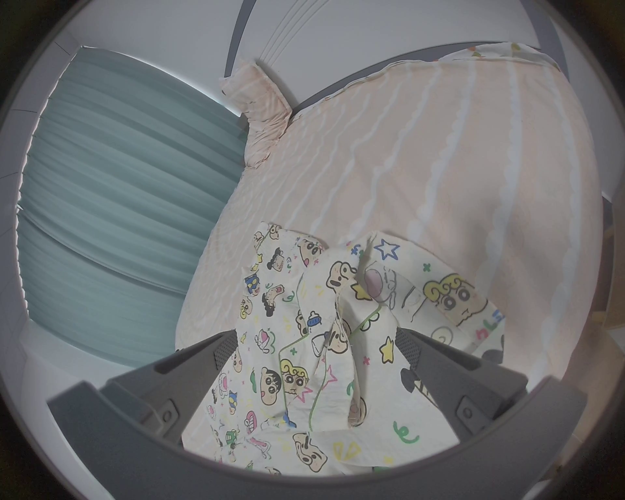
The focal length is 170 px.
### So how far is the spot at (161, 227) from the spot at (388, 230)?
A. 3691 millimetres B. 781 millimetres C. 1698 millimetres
C

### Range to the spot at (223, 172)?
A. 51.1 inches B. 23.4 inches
A

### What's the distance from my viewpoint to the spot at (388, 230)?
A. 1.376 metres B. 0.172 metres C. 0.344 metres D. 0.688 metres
B

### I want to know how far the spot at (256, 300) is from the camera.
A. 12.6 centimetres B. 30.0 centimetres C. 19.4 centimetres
B

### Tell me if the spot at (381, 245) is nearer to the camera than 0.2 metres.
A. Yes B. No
A

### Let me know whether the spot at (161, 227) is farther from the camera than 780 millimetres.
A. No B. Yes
B

